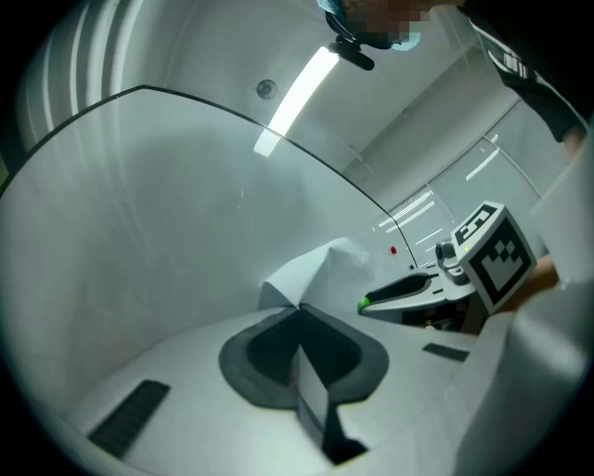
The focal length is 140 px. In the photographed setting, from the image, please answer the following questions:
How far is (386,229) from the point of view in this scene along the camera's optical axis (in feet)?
1.578

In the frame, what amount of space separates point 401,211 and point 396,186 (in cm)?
37.3

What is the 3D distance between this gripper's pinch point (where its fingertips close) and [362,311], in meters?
0.092

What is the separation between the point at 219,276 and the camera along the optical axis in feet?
0.321

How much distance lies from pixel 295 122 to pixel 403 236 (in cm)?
172.7

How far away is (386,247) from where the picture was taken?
1.224 ft

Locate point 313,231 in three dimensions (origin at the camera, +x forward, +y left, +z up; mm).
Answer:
(196, -21, 8)

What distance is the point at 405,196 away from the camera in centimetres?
158.4

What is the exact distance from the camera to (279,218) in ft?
0.553

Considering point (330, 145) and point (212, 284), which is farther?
point (330, 145)

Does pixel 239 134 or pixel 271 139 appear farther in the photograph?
pixel 271 139

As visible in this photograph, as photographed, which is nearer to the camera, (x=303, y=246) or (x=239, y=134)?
(x=303, y=246)

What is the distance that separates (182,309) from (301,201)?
19.6 cm

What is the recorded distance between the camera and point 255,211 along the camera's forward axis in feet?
0.496

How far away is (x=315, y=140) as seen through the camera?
1.680 metres

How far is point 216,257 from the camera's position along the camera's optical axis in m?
0.104

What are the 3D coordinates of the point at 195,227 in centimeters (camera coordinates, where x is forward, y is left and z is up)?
(10.3, 8.7, 0.8)

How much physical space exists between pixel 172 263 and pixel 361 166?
262.2 centimetres

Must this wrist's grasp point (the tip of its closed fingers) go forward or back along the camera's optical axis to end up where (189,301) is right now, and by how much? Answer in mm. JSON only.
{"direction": "back", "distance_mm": 33}

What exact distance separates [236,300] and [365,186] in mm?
2465

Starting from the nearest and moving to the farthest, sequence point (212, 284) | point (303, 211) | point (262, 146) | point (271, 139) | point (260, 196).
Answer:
point (212, 284) → point (260, 196) → point (303, 211) → point (262, 146) → point (271, 139)

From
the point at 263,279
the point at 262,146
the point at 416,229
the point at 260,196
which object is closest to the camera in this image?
the point at 263,279

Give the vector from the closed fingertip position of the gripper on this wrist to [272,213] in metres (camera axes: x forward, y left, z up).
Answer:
(0.055, 0.039, 0.081)

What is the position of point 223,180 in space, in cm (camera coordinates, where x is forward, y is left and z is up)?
(14.3, 8.6, 6.4)

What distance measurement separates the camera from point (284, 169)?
0.235 metres

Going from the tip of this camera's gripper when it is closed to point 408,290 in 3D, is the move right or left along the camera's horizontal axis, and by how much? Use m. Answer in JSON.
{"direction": "right", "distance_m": 0.147}

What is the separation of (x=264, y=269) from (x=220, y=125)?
26.5 cm
